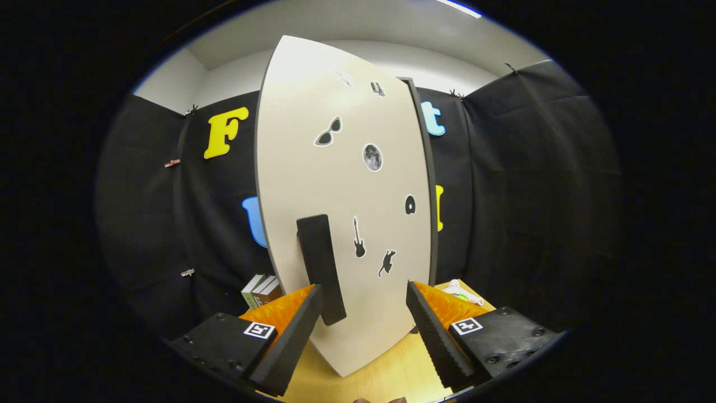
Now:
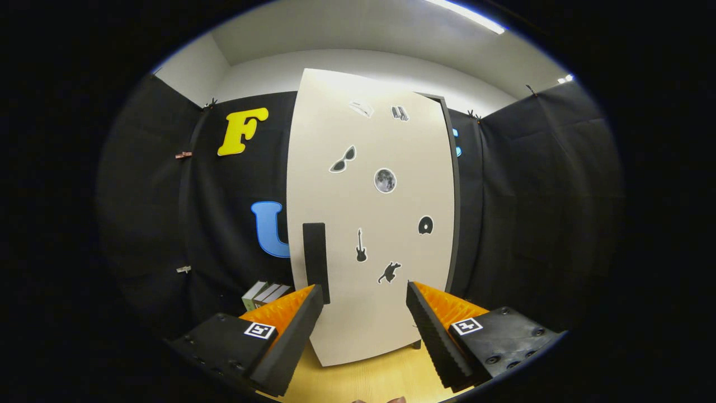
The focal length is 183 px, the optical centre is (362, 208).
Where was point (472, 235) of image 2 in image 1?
[464, 213]
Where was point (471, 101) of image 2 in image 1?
[454, 81]
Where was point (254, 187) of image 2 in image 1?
[242, 185]
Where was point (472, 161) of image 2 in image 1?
[458, 138]
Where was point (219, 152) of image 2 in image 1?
[205, 155]
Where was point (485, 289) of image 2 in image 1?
[483, 267]
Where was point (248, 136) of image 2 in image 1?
[231, 137]
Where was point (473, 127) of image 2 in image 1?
[456, 105]
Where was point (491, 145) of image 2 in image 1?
[476, 122]
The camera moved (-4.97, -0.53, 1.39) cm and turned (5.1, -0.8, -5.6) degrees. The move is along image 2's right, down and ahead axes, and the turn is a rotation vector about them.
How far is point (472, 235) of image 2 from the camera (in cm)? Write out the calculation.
Match in image 1: (464, 213)
Lens distortion: too large to triangulate
Depth by eye: about 110.1 cm
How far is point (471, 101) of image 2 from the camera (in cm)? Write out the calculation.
Match in image 1: (454, 81)
Lens distortion: too large to triangulate
Depth by eye: about 114.4 cm
